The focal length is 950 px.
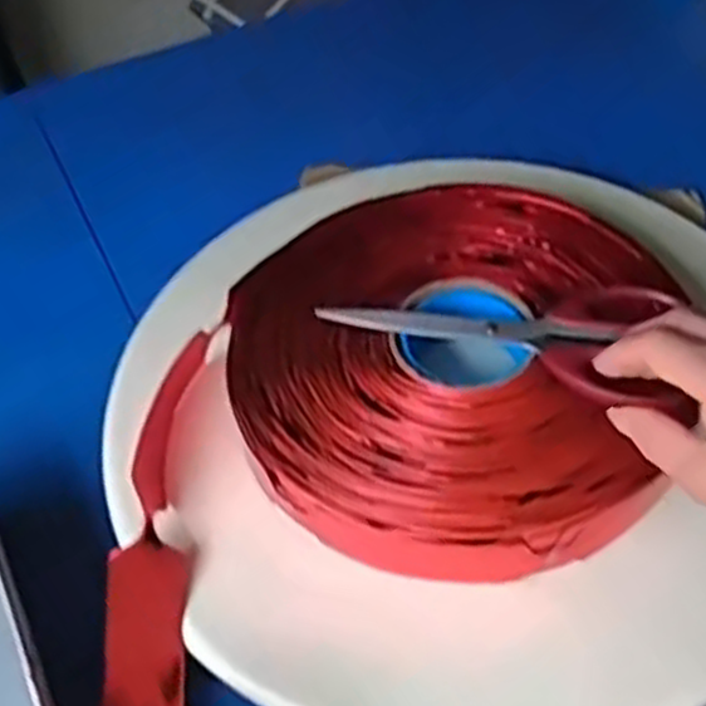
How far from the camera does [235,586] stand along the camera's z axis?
1.602 ft

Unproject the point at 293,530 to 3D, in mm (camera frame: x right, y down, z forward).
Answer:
(-32, 95, 511)

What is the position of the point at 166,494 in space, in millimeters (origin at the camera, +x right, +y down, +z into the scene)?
(-99, 76, 516)

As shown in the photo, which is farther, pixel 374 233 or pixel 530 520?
pixel 374 233

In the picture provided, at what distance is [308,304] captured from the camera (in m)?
0.545

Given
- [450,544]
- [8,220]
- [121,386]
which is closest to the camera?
[450,544]

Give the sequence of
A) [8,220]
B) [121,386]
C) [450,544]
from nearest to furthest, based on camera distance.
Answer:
[450,544]
[121,386]
[8,220]

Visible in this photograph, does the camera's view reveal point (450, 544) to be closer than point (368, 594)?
Yes

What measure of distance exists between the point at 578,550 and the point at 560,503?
2.7cm

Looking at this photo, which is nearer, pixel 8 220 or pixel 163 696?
pixel 163 696

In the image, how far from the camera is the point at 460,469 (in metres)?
0.471

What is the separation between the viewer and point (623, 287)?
526 millimetres

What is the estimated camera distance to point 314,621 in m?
0.486

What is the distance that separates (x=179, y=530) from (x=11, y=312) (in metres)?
0.259

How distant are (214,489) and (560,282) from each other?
23.0cm

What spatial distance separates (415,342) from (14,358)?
28.8cm

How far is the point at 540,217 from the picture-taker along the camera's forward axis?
0.585 m

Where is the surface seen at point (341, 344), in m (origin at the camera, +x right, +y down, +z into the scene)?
(-0.006, -0.004, 0.528)

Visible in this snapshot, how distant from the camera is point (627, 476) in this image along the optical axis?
46.1 cm

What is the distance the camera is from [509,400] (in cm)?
49.3

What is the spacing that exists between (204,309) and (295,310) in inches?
3.22

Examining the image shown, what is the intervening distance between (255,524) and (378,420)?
87 mm

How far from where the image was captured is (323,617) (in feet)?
1.603
